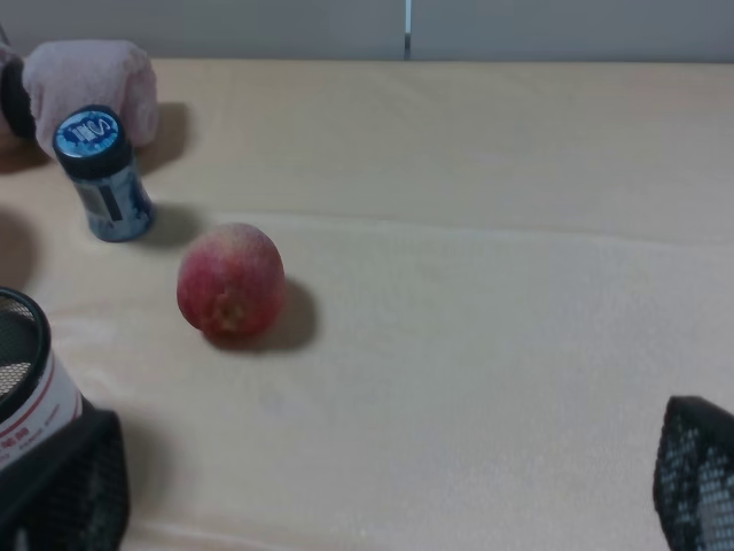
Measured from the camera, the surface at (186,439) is 16.1 inches away.
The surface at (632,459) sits 15.5 inches from the camera.
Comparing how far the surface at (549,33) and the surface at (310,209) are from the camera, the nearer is the surface at (310,209).
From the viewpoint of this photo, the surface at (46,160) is 23.0 inches away.
